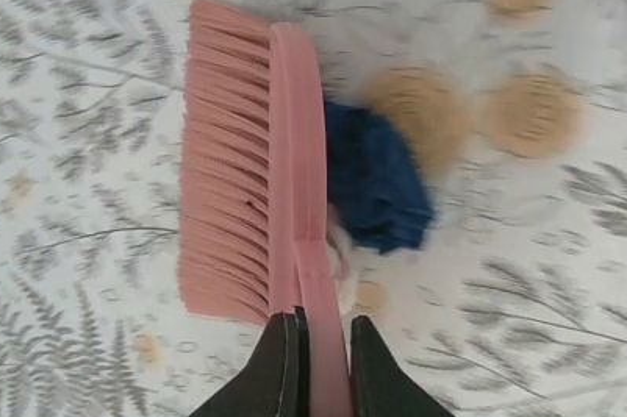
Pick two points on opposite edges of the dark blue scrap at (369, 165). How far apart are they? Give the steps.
True span ≈ 5.0 cm
Edge pixels: (353, 107), (393, 250)
Span in the image = sqrt((393 - 353)^2 + (250 - 107)^2) = 148 px
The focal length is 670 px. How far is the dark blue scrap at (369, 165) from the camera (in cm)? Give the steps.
Depth = focal length * true span / span in the image = 670 * 5.0 / 148 = 22.6 cm
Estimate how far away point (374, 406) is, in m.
0.089
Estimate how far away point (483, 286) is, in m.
0.233
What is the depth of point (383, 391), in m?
0.096
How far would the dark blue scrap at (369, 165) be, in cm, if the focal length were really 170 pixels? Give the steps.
Depth = focal length * true span / span in the image = 170 * 5.0 / 148 = 5.7 cm
